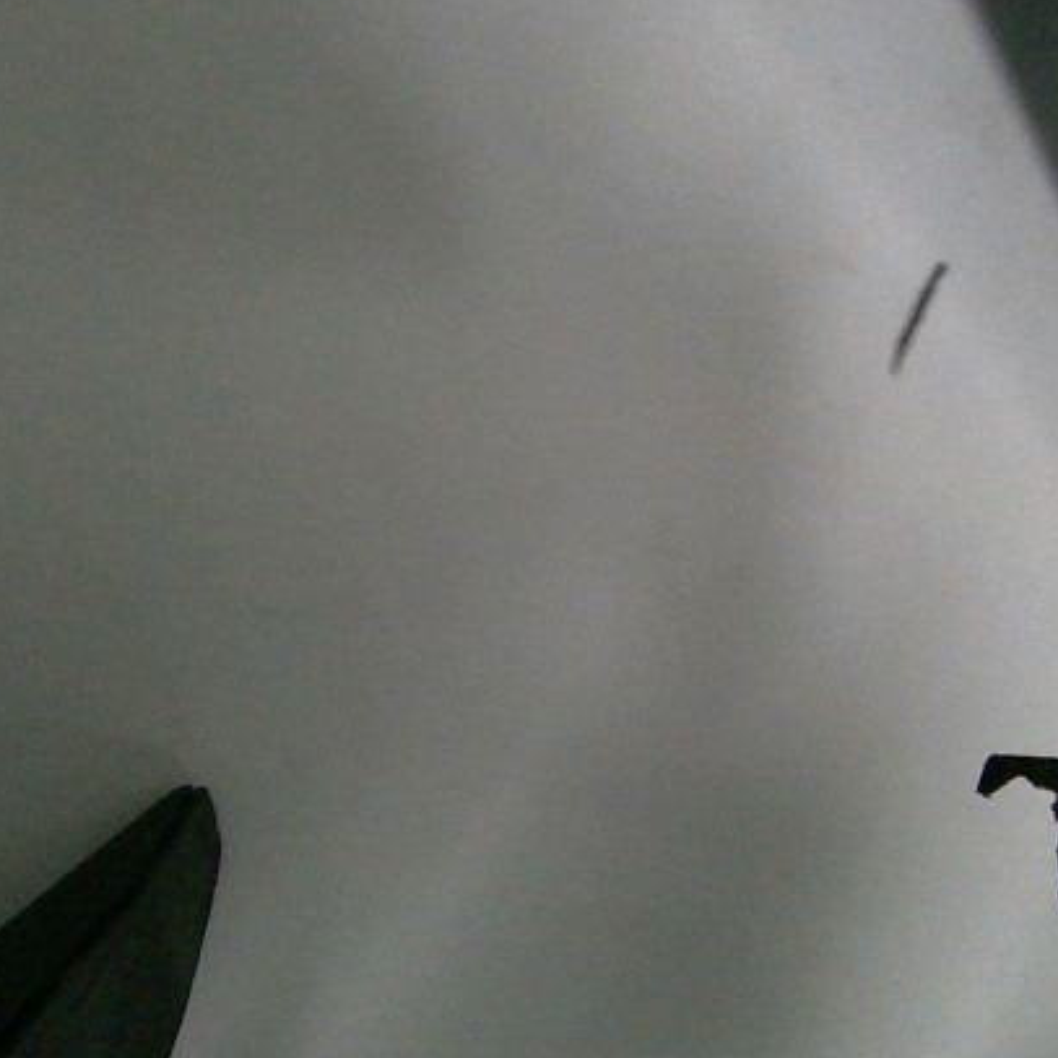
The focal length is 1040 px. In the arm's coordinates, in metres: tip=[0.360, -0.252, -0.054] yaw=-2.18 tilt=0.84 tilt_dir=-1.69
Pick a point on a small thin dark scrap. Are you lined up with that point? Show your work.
Small thin dark scrap: pixel (926, 295)
Spot straight below the gripper: (432, 729)
Offset right in the image ≈ 0.102 m
Offset up in the image ≈ 0.059 m
Image right, in the arm's axes = (cos(yaw), sin(yaw)) = (cos(-2.18), sin(-2.18)) = (-0.572, -0.820)
Image up, in the arm's axes = (-sin(yaw), cos(yaw)) = (0.820, -0.572)
Move = offset right · image right + offset up · image up = 0.102 · (-0.572, -0.820) + 0.059 · (0.820, -0.572) = (-0.010, -0.117) m
Goal = tip + move = (0.360, -0.252) + (-0.010, -0.117) = (0.350, -0.369) m
Length of the move = √((-0.010)² + (-0.117)²) = 0.117 m
Lined up (within 0.02 m)? 0.117 ≥ 0.02, so no
